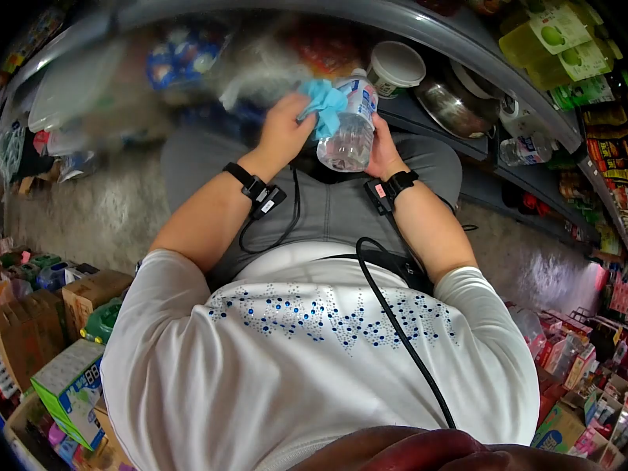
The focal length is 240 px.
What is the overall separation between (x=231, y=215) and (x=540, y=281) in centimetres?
218.0

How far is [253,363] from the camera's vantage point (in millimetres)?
172

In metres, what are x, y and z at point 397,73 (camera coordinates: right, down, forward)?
(0.172, -0.351, 0.408)

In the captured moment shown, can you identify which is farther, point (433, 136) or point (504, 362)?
point (433, 136)

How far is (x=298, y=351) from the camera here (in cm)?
19.3

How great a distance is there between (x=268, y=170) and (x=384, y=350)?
31.5 centimetres

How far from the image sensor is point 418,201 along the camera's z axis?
16.29 inches

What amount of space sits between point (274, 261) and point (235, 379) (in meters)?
0.251

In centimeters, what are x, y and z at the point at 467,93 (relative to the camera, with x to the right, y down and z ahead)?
(40.6, -39.5, 47.2)

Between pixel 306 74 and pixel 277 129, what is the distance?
246 millimetres

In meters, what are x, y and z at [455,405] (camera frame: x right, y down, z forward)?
(0.124, 0.149, 0.146)

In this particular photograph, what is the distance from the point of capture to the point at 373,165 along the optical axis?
453 mm

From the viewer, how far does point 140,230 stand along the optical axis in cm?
98.1

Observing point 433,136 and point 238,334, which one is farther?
point 433,136

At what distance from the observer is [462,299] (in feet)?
0.962

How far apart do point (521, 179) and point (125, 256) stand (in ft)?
5.893

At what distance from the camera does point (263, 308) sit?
219mm

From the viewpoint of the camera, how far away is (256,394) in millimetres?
153

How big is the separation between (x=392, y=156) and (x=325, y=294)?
30.5 centimetres

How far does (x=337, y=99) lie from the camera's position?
1.099 ft
